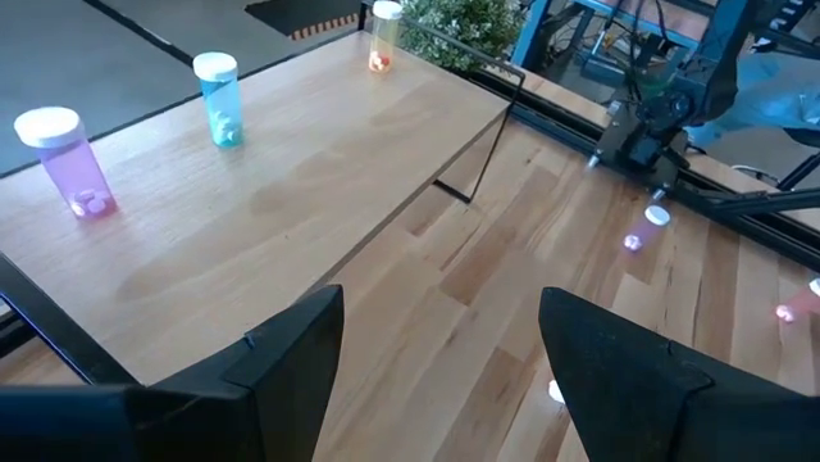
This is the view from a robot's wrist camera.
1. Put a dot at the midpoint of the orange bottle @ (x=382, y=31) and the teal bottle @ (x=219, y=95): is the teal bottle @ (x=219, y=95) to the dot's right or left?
left
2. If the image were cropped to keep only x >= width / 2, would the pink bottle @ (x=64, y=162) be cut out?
yes
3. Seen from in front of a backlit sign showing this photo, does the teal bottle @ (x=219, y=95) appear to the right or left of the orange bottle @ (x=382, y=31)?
left
